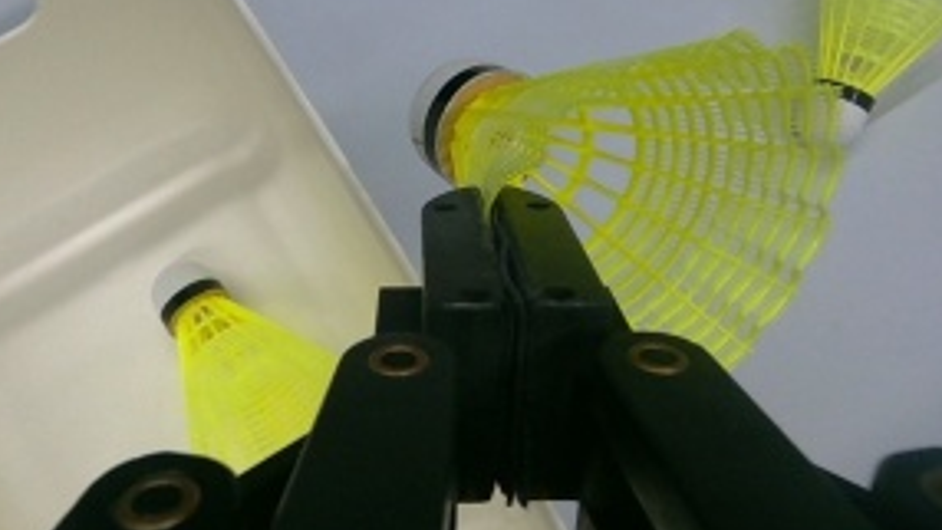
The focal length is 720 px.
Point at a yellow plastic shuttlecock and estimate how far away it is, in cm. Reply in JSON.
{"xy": [258, 373], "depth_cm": 27.2}
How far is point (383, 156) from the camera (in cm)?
30.7
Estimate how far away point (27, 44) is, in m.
0.248
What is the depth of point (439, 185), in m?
0.306
